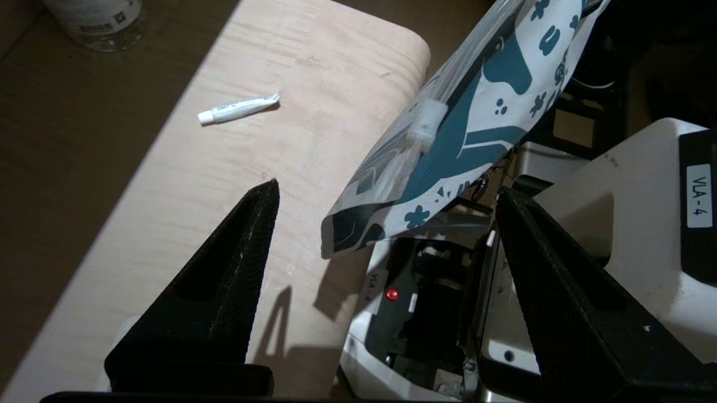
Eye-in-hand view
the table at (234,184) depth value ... 31 centimeters
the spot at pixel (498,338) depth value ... 38 centimeters
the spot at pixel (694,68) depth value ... 147 centimeters
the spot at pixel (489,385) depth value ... 38 centimeters
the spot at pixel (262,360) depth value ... 27 centimeters
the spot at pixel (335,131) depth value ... 34 centimeters
